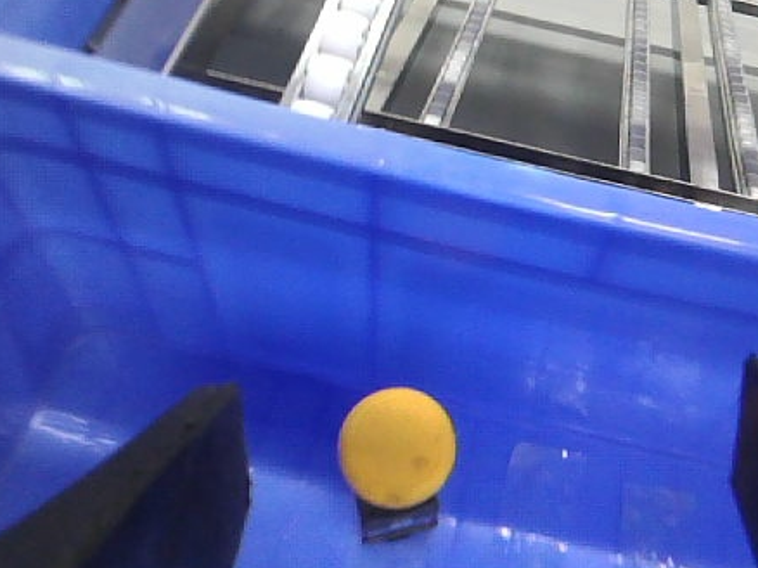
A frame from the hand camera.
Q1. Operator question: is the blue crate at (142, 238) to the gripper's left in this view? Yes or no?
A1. Yes.

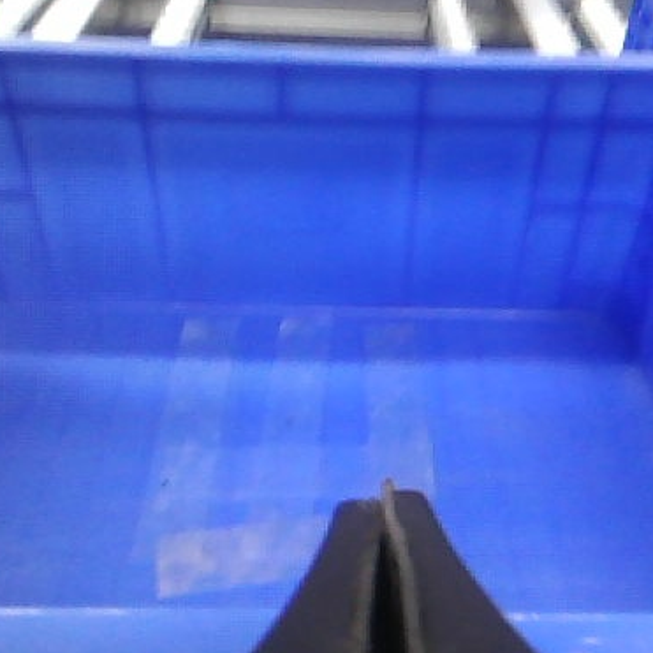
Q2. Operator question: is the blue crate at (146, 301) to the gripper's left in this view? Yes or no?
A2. Yes.

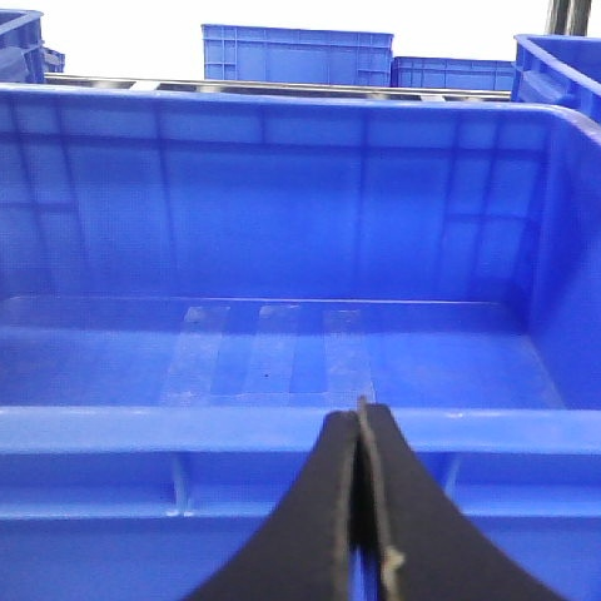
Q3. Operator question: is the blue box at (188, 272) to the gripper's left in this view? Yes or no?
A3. Yes.

